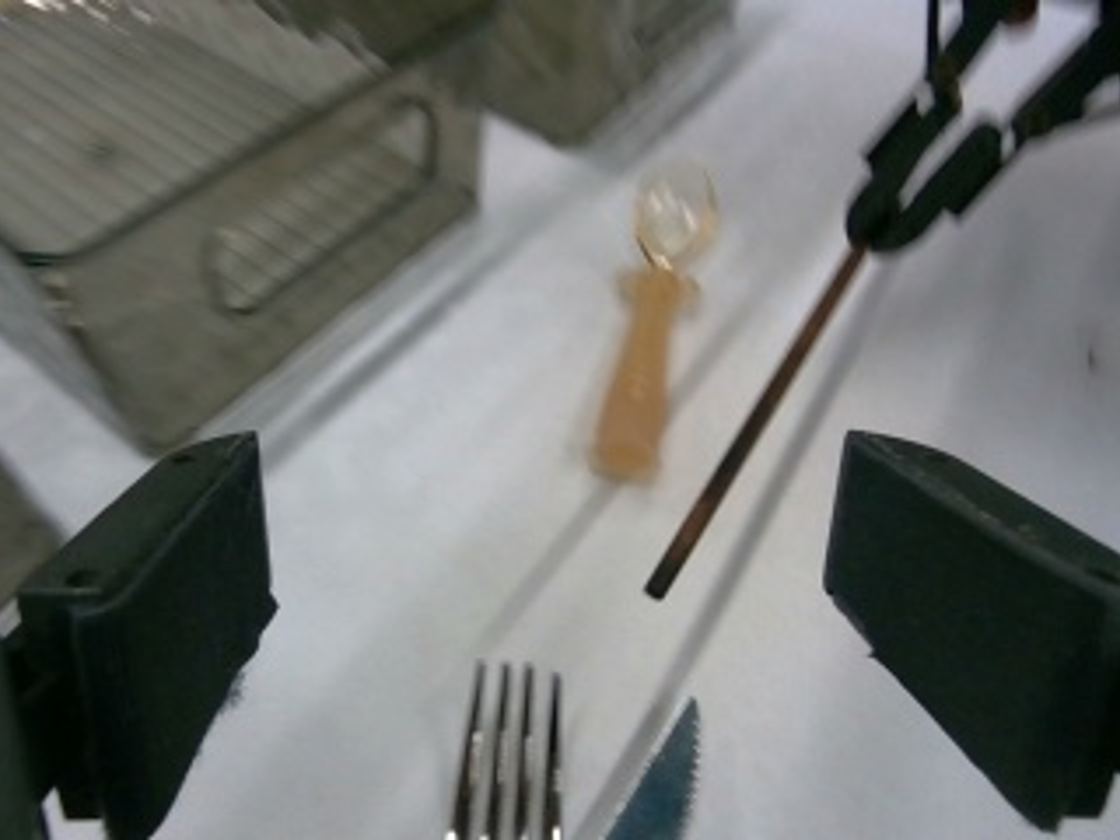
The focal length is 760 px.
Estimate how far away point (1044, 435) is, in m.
0.23
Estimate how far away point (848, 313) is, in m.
0.26
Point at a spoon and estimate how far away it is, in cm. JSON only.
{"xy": [677, 197], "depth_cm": 29.2}
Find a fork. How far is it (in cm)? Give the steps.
Position in the image: (523, 778)
Opposite edges: (463, 750), (558, 750)
Span in pixels = 558 - 463 = 95 px
Physical span ≈ 2.2 cm
Depth = focal length × physical span / span in pixels = 760 × 2.2 / 95 = 17.6 cm
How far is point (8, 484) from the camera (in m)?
0.17
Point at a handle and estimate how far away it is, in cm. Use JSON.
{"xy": [631, 421], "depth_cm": 21.8}
